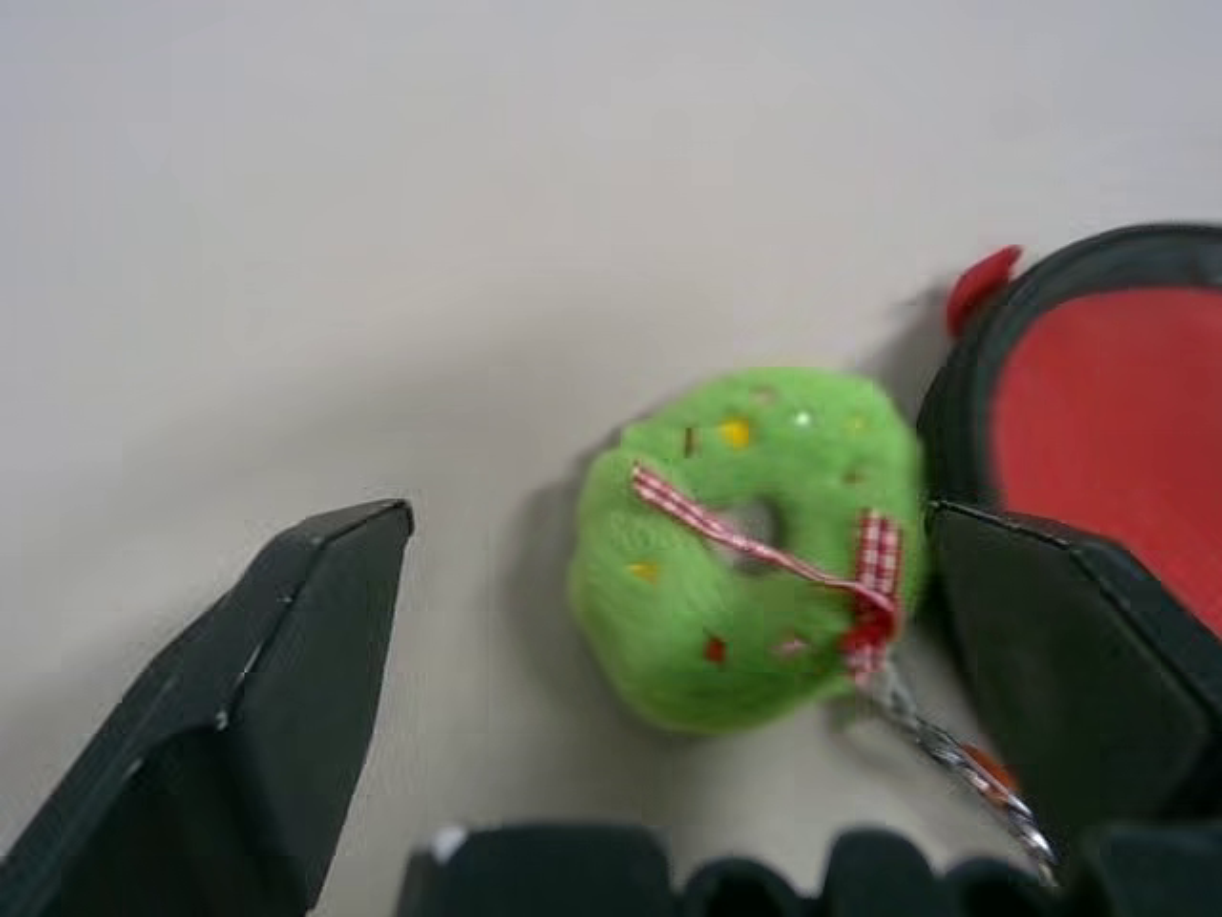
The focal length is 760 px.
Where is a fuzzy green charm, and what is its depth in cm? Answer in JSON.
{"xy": [684, 625], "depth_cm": 11.7}
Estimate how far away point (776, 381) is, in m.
0.140
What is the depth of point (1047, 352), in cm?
15.5
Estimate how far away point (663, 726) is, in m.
0.116
